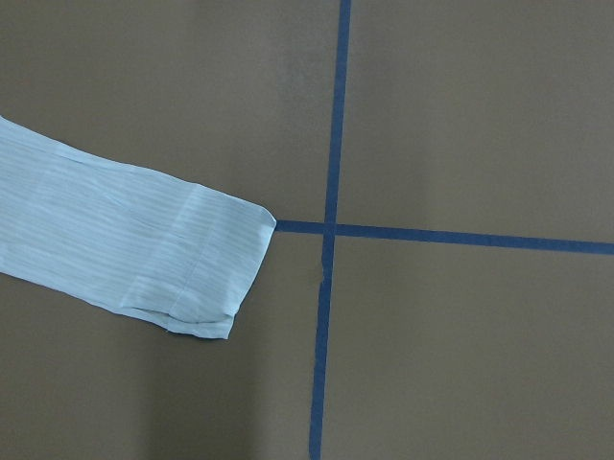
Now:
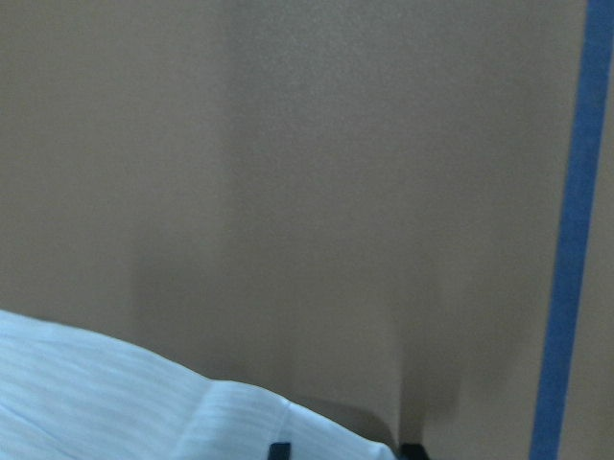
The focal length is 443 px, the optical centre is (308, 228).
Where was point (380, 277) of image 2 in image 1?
[264, 148]
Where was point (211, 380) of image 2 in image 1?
[195, 184]
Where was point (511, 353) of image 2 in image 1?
[317, 177]
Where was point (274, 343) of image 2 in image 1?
[222, 174]
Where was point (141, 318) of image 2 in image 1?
[169, 165]
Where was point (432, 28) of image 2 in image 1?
[282, 60]
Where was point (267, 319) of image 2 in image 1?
[219, 165]
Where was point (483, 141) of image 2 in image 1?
[302, 98]
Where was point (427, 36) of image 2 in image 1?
[281, 63]
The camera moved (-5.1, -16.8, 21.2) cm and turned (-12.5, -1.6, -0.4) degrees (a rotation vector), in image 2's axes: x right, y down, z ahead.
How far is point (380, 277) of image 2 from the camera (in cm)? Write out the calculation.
Same point in image 1: (264, 148)
Lens distortion: small
Without the rotation = (264, 148) rotated by (12.5, 1.6, 0.4) degrees = (275, 42)
Disparity in y = 42 - 277 = -235 px
Pixels from centre = 42 - 228 = -186 px
Depth = (focal length * move down - pixels from centre * move ahead) / disparity = (443 * (-16.8) - (-186) * 21.2) / (-235) = (-7442.4 - (-3943.2)) / (-235) = -3499.2 / (-235) = 14.9 cm
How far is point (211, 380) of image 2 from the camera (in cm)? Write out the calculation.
Same point in image 1: (195, 184)
Lens distortion: small
Without the rotation = (195, 184) rotated by (12.5, 1.6, 0.4) degrees = (204, 82)
Disparity in y = 82 - 380 = -298 px
Pixels from centre = 82 - 228 = -146 px
Depth = (focal length * move down - pixels from centre * move ahead) / disparity = (443 * (-16.8) - (-146) * 21.2) / (-298) = (-7442.4 - (-3095.2)) / (-298) = -4347.2 / (-298) = 14.6 cm
